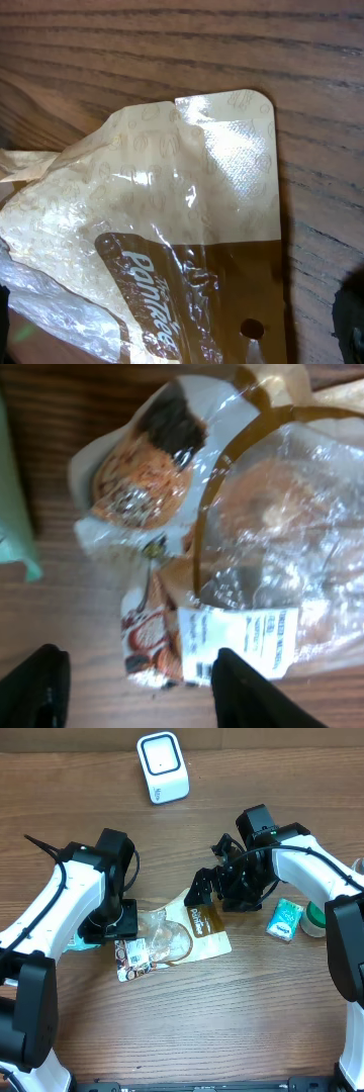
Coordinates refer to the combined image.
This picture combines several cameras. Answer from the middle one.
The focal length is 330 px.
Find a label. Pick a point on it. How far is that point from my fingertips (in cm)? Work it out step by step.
Where the fingertips would meet: pixel (134, 663), depth ~ 9.5 cm
Label: pixel (243, 642), depth ~ 11.4 cm
Forward = object depth - fingertip depth = 11.4 - 9.5 = 1.9 cm
Right of the fingertips ~ 3.8 cm
Down from the fingertips ~ -0.1 cm
Total distance = sqrt(forward**2 + right**2 + down**2) = sqrt(1.9**2 + 3.8**2 + (-0.1)**2) = 4.2 cm
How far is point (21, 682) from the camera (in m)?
0.069
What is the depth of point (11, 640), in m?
0.165
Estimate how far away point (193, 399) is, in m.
0.078
